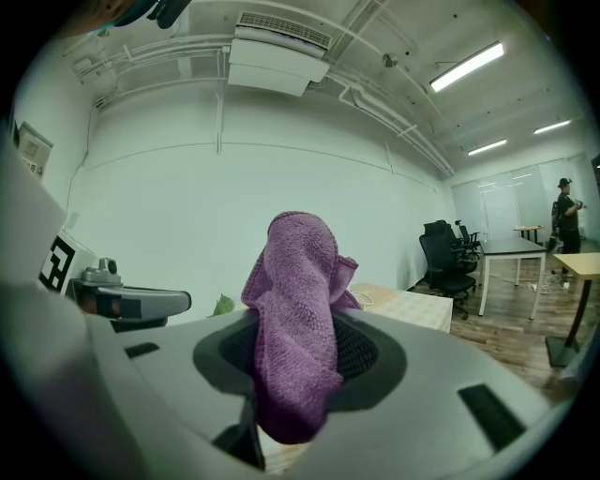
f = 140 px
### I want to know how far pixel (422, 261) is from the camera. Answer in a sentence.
Seen from the camera, pixel (422, 261) lies at a depth of 2.305 metres.

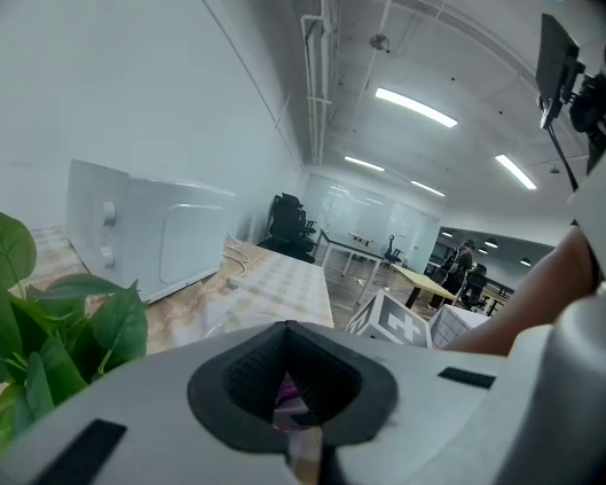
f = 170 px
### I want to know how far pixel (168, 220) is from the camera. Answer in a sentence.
Seen from the camera, pixel (168, 220) lies at a depth of 0.252 metres.

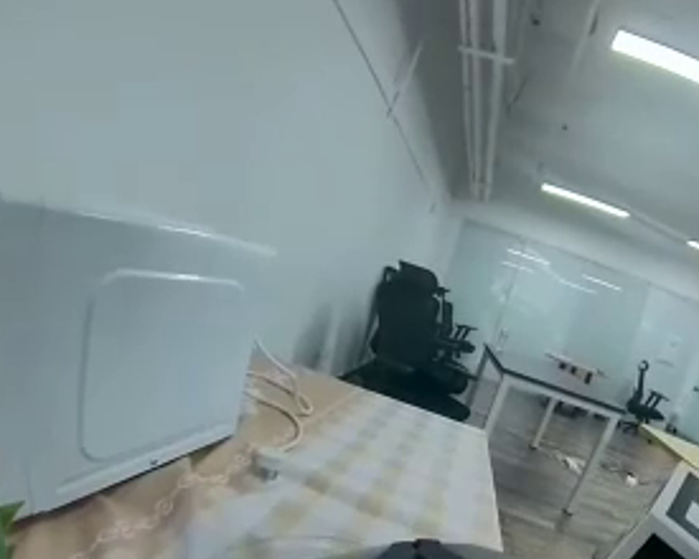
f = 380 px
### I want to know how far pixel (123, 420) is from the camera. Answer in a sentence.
Seen from the camera, pixel (123, 420) lies at a depth of 0.308 metres.

